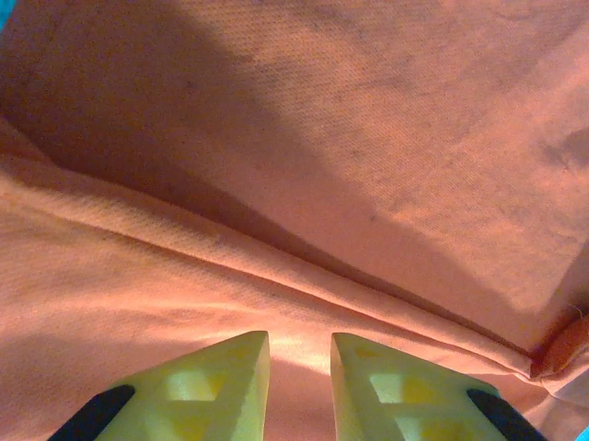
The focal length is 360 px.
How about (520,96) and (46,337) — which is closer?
(46,337)

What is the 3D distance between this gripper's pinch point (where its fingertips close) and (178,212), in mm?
59

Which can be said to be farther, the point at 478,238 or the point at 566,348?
the point at 566,348

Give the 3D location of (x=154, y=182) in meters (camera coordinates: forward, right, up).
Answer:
(0.112, -0.044, 0.012)

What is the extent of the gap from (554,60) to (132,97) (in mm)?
187

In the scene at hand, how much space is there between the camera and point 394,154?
0.149 metres

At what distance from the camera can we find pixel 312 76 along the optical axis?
12.1cm

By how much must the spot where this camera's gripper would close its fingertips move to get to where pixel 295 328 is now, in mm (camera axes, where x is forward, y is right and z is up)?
(69, -1, -15)

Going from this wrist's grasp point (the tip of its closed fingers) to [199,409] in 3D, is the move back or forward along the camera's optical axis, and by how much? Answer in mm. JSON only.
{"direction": "back", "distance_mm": 35}

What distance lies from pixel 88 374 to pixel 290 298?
0.080 metres

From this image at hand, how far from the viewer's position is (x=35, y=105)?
3.63 inches

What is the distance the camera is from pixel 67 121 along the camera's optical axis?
97mm

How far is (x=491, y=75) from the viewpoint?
6.12 inches

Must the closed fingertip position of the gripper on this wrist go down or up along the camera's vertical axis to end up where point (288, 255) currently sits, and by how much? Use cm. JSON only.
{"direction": "up", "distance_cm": 2.0}

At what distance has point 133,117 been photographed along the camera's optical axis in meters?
0.103

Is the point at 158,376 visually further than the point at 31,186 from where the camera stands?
No

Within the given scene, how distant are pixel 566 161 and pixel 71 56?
0.242 m

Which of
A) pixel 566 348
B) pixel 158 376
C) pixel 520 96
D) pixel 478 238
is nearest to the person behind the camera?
pixel 158 376

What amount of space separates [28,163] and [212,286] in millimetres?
70

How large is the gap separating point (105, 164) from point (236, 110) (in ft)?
0.140

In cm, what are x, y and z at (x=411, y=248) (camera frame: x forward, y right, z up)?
(17.6, 5.8, -1.4)

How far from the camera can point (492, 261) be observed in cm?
21.1

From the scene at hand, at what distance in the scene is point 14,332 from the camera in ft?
0.367

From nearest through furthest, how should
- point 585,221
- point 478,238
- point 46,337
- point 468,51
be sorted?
point 46,337, point 468,51, point 478,238, point 585,221

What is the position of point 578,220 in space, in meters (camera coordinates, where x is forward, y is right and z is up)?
(0.237, 0.190, -0.001)

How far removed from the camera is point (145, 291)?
12.5 cm

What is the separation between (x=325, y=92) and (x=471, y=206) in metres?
0.106
